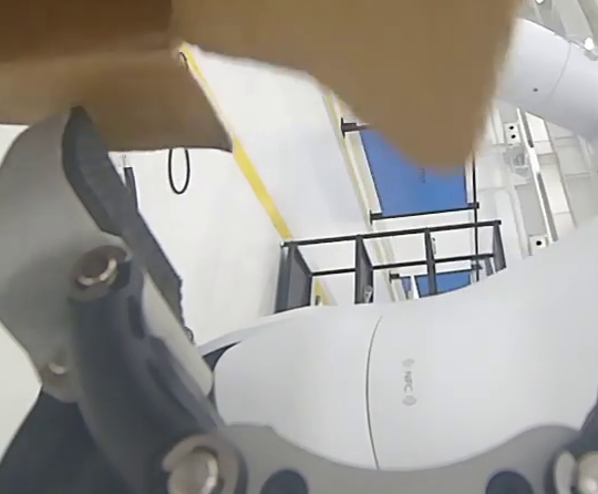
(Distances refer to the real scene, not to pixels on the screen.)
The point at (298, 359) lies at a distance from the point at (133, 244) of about 0.458 m.
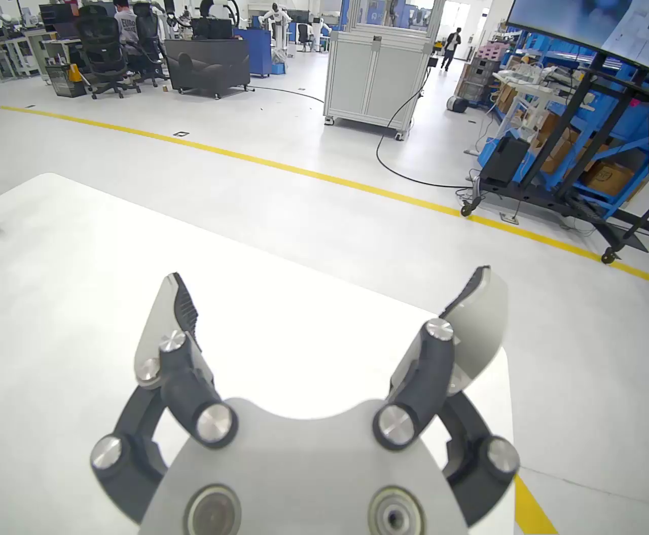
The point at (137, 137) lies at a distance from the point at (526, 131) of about 3.186 m.
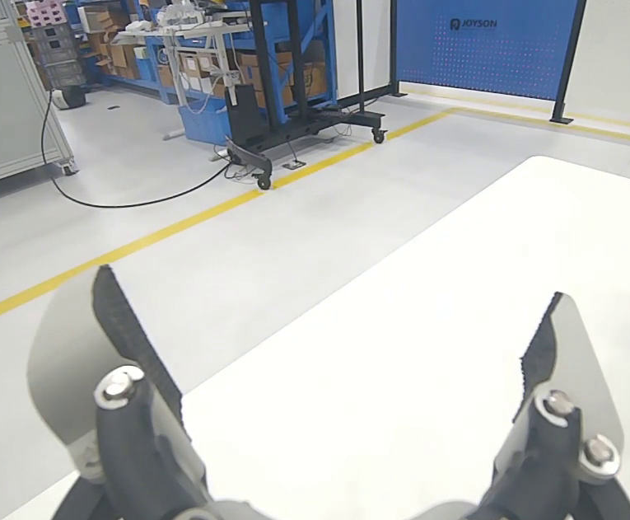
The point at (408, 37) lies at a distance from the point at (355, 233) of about 2.554 m.
